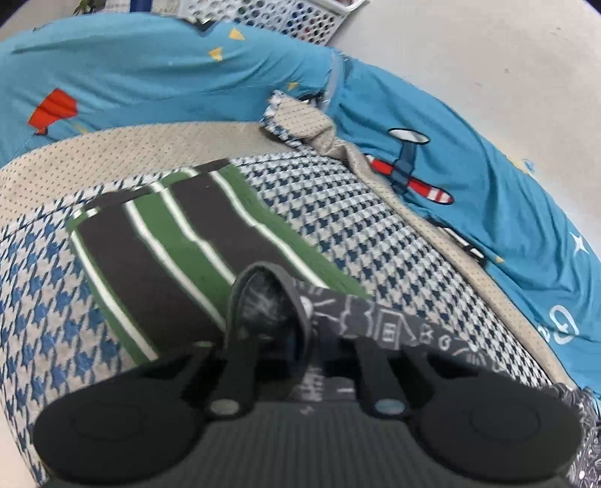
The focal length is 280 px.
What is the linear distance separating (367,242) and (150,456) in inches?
11.97

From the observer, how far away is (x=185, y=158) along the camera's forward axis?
288 mm

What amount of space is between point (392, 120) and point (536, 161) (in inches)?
10.66

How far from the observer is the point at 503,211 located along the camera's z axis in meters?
0.337

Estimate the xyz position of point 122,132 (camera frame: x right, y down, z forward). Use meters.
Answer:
(-0.206, -0.142, 0.240)

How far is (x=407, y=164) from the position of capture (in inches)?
16.18

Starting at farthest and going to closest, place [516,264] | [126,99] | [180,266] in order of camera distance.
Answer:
[516,264] → [126,99] → [180,266]

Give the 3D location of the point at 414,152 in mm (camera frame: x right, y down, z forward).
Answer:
(171, -170, 402)

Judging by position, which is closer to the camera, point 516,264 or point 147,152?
point 147,152

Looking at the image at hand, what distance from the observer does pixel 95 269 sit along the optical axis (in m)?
0.137

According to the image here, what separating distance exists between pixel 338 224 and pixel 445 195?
0.664 feet

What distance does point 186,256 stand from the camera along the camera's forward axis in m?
0.176

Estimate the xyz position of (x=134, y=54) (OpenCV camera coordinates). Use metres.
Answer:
(-0.179, -0.213, 0.190)

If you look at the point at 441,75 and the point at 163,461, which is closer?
the point at 163,461

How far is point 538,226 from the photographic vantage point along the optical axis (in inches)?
12.17

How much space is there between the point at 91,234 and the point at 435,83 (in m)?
0.567

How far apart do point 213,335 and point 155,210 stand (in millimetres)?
98

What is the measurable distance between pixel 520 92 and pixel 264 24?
0.462 metres

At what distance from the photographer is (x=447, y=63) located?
38.1 centimetres

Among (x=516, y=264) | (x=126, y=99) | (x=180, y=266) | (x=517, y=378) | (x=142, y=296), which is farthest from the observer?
(x=516, y=264)

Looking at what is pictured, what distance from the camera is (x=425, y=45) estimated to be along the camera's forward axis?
38.9cm

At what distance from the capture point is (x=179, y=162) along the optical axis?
0.281 metres
